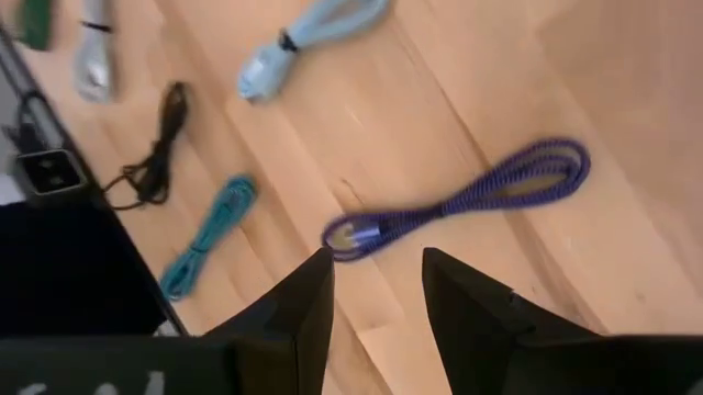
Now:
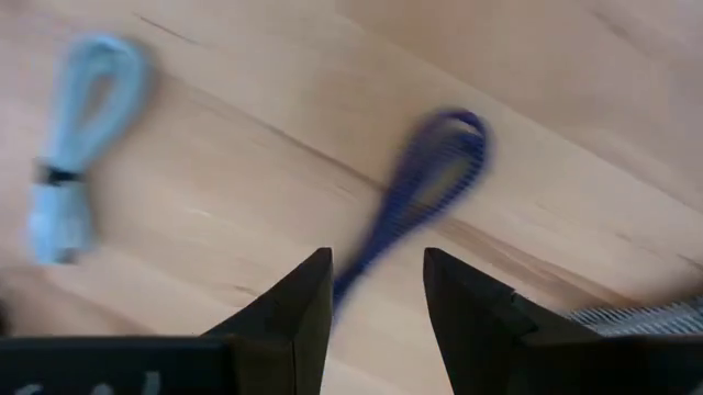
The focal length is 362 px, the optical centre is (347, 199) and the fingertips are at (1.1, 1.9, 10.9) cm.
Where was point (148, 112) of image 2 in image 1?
[368, 34]
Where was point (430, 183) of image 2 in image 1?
[523, 181]
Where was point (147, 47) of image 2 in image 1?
out of view
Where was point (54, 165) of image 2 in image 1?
[291, 38]
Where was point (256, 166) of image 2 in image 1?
[412, 106]
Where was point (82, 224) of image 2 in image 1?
[276, 83]
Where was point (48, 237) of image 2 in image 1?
[256, 80]
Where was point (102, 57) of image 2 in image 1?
out of view
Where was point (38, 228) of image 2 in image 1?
[255, 71]
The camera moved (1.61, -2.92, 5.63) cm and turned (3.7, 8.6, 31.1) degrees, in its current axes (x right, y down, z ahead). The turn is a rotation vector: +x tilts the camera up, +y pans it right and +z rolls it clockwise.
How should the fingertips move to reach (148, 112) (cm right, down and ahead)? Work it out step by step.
Same point in image 1: (368, 34)
Lens distortion: small
With the camera's turn undone = (368, 34) rotated by (-3.7, -8.6, -31.1) degrees = (235, 84)
Shift in x = 235 - 148 = 87 px
Pixels from centre = 235 - 347 = -112 px
Depth = (focal length * move right - pixels from centre * move ahead) / shift = (362 * 1.61 - (-112) * 5.63) / 87 = (582.82 - (-630.56)) / 87 = 1213.38 / 87 = 13.9 cm
Right of the camera = (x - centre x) * depth / focal length = (148 - 347) * 13.9 / 362 = -7.6 cm
Down from the camera = (y - centre y) * depth / focal length = (112 - 199) * 13.9 / 362 = -3.3 cm
From the fingertips = (right, down, depth) - fingertips = (-7.6, -3.3, 13.9) - (1.1, 1.9, 10.9) = (-8.7, -5.2, 3.0) cm
Between the fingers? no
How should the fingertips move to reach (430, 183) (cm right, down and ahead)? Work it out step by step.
Same point in image 1: (523, 181)
Lens distortion: small
With the camera's turn undone = (523, 181) rotated by (-3.7, -8.6, -31.1) degrees = (435, 135)
Shift in y = 135 - 183 = -48 px
Pixels from centre = 135 - 199 = -64 px
Depth = (focal length * move down - pixels from centre * move ahead) / shift = (362 * (-2.92) - (-64) * 5.63) / (-48) = (-1057.04 - (-360.32)) / (-48) = -696.72 / (-48) = 14.5 cm
Right of the camera = (x - centre x) * depth / focal length = (430 - 347) * 14.5 / 362 = 3.3 cm
Down from the camera = (y - centre y) * depth / focal length = (183 - 199) * 14.5 / 362 = -0.6 cm
From the fingertips = (right, down, depth) - fingertips = (3.3, -0.6, 14.5) - (1.1, 1.9, 10.9) = (2.2, -2.5, 3.6) cm
Between the fingers? no
